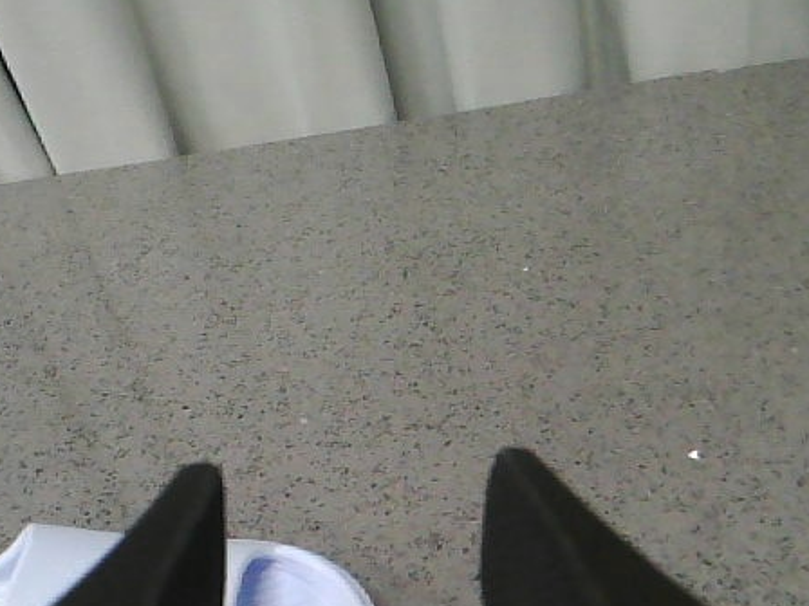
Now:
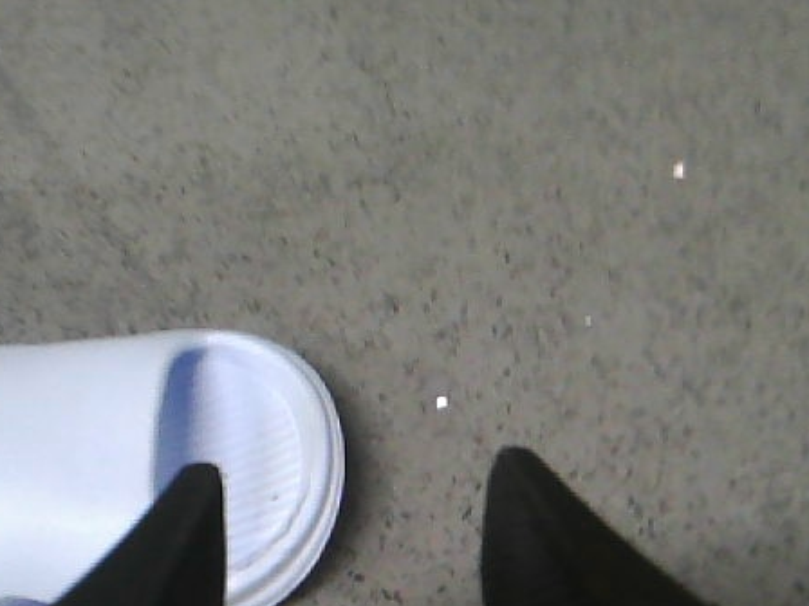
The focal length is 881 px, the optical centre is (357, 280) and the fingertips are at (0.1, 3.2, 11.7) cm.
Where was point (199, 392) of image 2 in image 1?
[262, 599]
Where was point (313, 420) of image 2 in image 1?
out of view
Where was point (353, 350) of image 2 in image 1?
[398, 580]
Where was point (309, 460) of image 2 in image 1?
out of view
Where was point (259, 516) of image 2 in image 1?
out of view
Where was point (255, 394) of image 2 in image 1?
out of view
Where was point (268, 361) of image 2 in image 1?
[324, 576]
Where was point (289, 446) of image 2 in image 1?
out of view
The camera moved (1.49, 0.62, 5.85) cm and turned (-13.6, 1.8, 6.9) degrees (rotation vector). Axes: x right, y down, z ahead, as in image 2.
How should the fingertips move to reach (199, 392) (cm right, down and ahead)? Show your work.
Match in image 1: (262, 599)
Lens distortion: small
Corrected for the turn = (262, 599) rotated by (13.6, -1.8, -6.9) degrees = (265, 388)
Parallax in x = 265 - 199 = 66 px
Pixels from centre = 265 - 357 = -92 px
Depth = (focal length × move right - pixels from centre × move ahead) / parallax = (881 × 1.49 - (-92) × 5.85) / 66 = (1312.69 - (-538.2)) / 66 = 1850.89 / 66 = 28.0 cm
Right of the camera = (x - centre x) × depth / focal length = (199 - 357) × 28.0 / 881 = -5.0 cm
Down from the camera = (y - centre y) × depth / focal length = (392 - 280) × 28.0 / 881 = 3.6 cm
From the fingertips = (right, down, depth) - fingertips = (-5.0, 3.6, 28.0) - (0.1, 3.2, 11.7) = (-5.1, 0.4, 16.3) cm
Between the fingers? no
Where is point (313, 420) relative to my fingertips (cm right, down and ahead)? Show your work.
Match in image 1: out of view, so can't triangulate
Depth ≈ 25.2 cm
Right of the camera = (x - centre x) × depth / focal length = (313 - 357) × 25.2 / 881 = -1.3 cm
Down from the camera = (y - centre y) × depth / focal length = (420 - 280) × 25.2 / 881 = 4.0 cm
From the fingertips = (right, down, depth) - fingertips = (-1.3, 4.0, 25.2) - (0.1, 3.2, 11.7) = (-1.4, 0.8, 13.5) cm
Between the fingers? no
